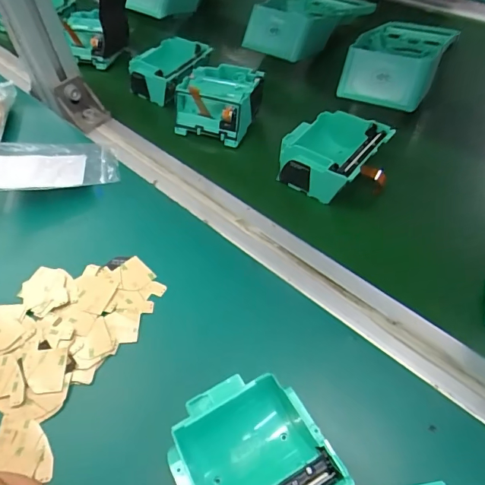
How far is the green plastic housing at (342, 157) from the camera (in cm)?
37.7
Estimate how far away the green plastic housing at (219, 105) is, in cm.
43.9
